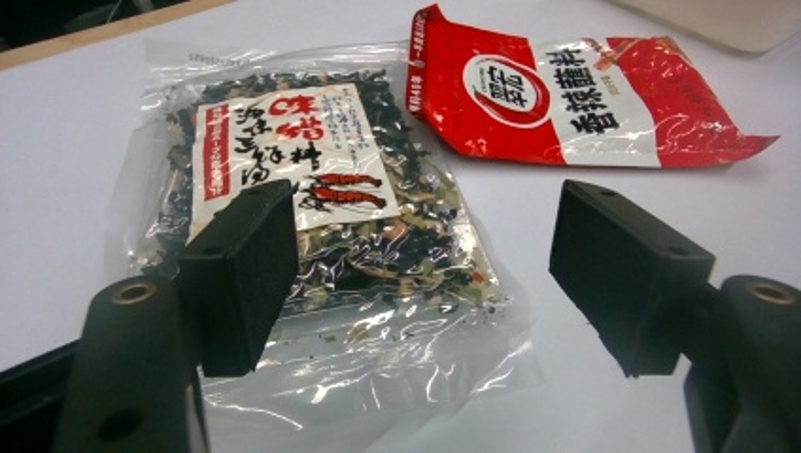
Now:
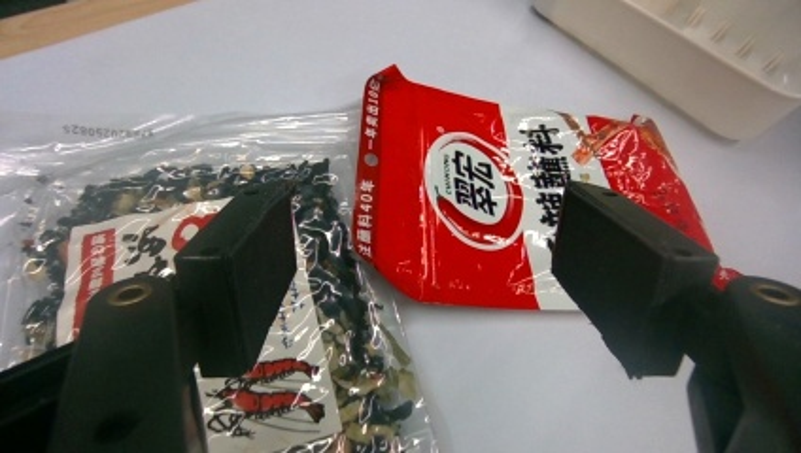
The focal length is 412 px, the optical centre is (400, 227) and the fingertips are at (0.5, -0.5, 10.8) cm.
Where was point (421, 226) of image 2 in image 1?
[461, 110]
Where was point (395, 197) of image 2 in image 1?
[439, 90]
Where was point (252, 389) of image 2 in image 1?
[330, 188]
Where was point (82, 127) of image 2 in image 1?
[201, 55]
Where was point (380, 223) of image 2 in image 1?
[427, 104]
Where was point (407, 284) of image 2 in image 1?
[451, 141]
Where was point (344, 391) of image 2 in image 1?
[402, 197]
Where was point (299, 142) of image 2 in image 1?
[361, 61]
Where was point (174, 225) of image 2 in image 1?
[270, 102]
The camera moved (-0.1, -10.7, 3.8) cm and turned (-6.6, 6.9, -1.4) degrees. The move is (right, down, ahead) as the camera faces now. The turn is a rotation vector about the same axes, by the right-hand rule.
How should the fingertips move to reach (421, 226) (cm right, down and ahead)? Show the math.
Match in image 1: (461, 110)
Lens distortion: small
Without the rotation = (461, 110) rotated by (6.6, -6.9, 1.4) degrees = (416, 59)
Shift in y = 59 - 226 = -167 px
Pixels from centre = 59 - 227 = -168 px
Depth = (focal length × move down - pixels from centre × move ahead) / shift = (412 × (-10.7) - (-168) × 3.8) / (-167) = (-4408.4 - (-638.4)) / (-167) = -3770 / (-167) = 22.6 cm
Right of the camera = (x - centre x) × depth / focal length = (421 - 400) × 22.6 / 412 = 1.2 cm
Down from the camera = (y - centre y) × depth / focal length = (226 - 227) × 22.6 / 412 = -0.1 cm
Offset = (right, down, depth) - fingertips = (1.2, -0.1, 22.6) - (0.5, -0.5, 10.8) = (0.7, 0.4, 11.8) cm
Would the fingertips close on that exact spot? no
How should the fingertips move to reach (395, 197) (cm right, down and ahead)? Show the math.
Match in image 1: (439, 90)
Lens distortion: small
Without the rotation = (439, 90) rotated by (6.6, -6.9, 1.4) degrees = (394, 36)
Shift in y = 36 - 197 = -161 px
Pixels from centre = 36 - 227 = -191 px
Depth = (focal length × move down - pixels from centre × move ahead) / shift = (412 × (-10.7) - (-191) × 3.8) / (-161) = (-4408.4 - (-725.8)) / (-161) = -3682.6 / (-161) = 22.9 cm
Right of the camera = (x - centre x) × depth / focal length = (395 - 400) × 22.9 / 412 = -0.3 cm
Down from the camera = (y - centre y) × depth / focal length = (197 - 227) × 22.9 / 412 = -1.7 cm
Offset = (right, down, depth) - fingertips = (-0.3, -1.7, 22.9) - (0.5, -0.5, 10.8) = (-0.8, -1.2, 12.1) cm
Would the fingertips close on that exact spot? no
